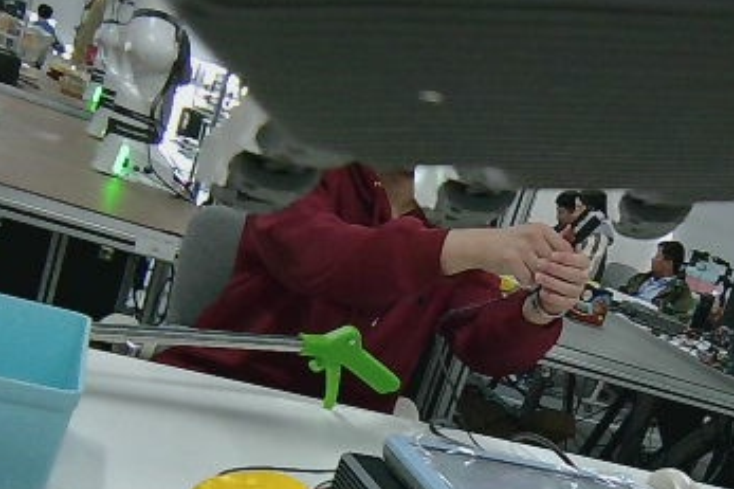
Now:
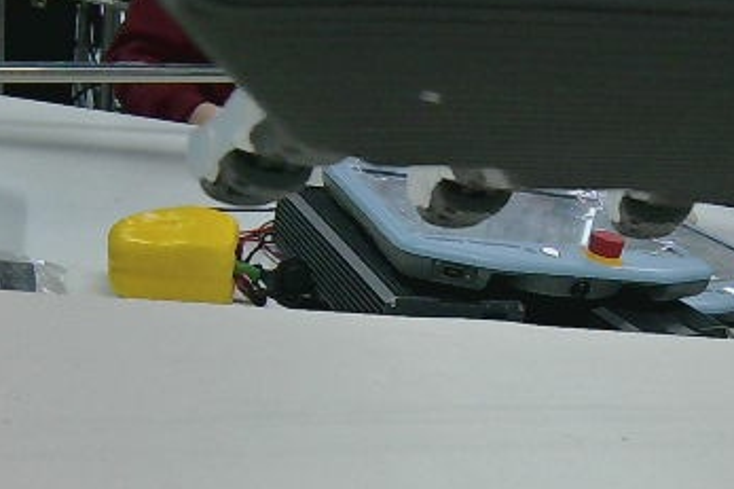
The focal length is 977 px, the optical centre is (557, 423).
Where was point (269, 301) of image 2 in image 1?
out of view
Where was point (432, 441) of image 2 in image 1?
out of view
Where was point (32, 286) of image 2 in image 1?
out of view
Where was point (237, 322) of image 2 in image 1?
out of view
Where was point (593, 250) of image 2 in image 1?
out of view
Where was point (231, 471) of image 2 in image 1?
out of view
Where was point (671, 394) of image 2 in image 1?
out of view
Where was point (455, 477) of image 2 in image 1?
out of view
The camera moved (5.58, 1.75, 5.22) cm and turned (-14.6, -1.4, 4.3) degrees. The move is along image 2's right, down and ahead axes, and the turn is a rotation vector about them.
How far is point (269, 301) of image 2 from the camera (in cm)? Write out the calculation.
In image 1: out of view, so can't triangulate
Estimated depth ≈ 75.9 cm
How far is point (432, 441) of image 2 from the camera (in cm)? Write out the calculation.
In image 1: out of view, so can't triangulate
Estimated depth ≈ 49.9 cm
